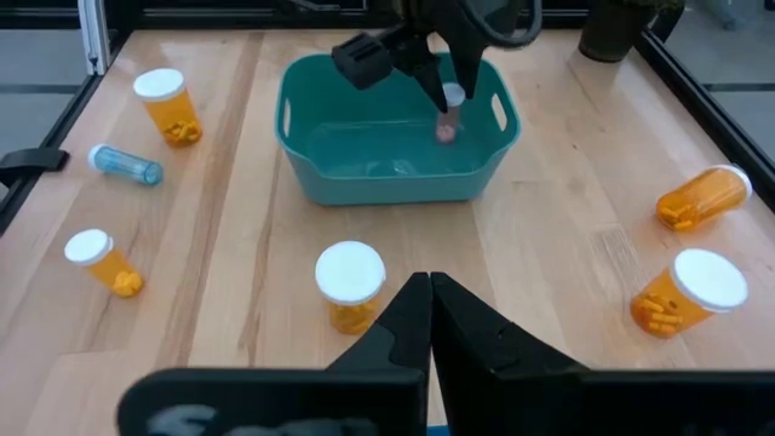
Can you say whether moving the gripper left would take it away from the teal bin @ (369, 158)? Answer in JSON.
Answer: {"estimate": false}
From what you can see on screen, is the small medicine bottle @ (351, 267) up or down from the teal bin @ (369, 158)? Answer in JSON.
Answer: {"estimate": "down"}
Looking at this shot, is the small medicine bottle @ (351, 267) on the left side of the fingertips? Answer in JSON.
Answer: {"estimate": true}
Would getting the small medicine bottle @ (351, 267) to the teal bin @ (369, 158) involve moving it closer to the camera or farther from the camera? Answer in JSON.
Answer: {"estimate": "farther"}
